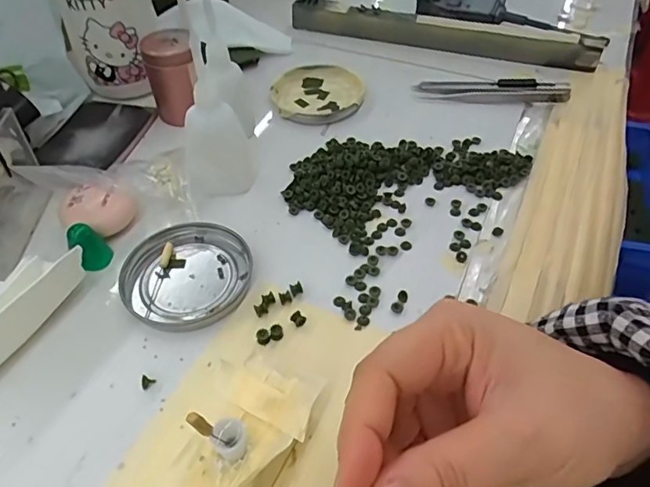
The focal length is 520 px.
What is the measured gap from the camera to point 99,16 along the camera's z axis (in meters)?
0.403

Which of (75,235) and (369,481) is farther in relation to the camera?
(75,235)

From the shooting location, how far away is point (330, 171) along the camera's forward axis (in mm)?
378

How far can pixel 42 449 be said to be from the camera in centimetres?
25.9

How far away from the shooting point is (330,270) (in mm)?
327

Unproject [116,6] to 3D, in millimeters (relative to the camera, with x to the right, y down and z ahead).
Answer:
(-163, -185, 405)

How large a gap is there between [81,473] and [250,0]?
0.581m

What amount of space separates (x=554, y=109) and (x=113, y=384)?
391 mm

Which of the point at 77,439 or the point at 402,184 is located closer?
the point at 77,439

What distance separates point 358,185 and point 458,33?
227 mm

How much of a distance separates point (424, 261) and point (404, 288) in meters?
0.028

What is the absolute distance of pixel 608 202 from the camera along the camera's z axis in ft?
1.199

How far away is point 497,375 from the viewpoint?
0.181m

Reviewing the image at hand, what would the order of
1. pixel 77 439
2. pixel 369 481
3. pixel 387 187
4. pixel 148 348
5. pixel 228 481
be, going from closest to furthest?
pixel 369 481, pixel 228 481, pixel 77 439, pixel 148 348, pixel 387 187

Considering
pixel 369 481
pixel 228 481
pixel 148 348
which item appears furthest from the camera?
pixel 148 348

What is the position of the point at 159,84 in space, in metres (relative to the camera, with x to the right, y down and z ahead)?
(-0.132, -0.127, 0.412)

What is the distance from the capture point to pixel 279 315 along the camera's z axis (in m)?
0.305

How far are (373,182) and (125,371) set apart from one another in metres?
0.204

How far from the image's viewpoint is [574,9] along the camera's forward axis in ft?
1.826

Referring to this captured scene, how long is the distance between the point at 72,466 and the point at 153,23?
35.7 cm

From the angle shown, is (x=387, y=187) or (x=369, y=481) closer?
(x=369, y=481)

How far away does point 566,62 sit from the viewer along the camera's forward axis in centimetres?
47.7

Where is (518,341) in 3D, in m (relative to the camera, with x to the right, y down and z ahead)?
(0.072, 0.036, 0.191)
